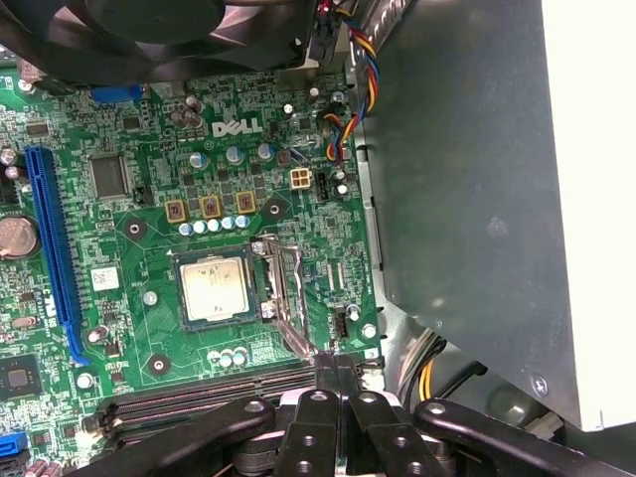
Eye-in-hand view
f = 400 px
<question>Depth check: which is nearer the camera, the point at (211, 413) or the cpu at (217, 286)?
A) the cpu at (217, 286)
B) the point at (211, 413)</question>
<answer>B) the point at (211, 413)</answer>
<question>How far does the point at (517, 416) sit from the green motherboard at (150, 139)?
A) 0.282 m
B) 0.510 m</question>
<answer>A) 0.282 m</answer>
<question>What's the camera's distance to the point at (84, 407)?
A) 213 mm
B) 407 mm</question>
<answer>A) 213 mm</answer>
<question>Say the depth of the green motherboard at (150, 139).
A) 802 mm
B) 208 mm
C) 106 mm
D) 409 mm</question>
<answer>B) 208 mm</answer>
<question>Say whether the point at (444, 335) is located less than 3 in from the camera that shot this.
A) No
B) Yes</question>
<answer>A) No</answer>
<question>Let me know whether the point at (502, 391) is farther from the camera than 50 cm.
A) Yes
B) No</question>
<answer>B) No</answer>
